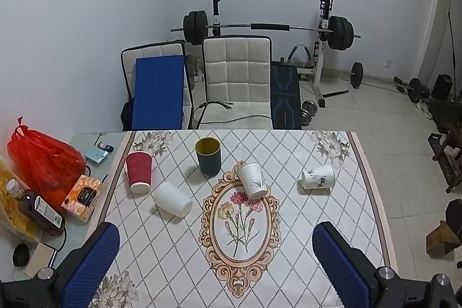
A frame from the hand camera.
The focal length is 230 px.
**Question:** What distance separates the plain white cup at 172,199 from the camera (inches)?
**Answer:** 24.8 in

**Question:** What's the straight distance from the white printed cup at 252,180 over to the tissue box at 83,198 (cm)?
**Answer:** 53.9 cm

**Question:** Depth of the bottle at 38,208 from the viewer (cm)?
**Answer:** 53.3 cm

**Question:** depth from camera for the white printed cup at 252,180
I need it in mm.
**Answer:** 656 mm

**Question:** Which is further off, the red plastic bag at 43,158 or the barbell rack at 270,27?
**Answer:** the barbell rack

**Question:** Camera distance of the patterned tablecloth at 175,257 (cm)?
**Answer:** 58.0 cm

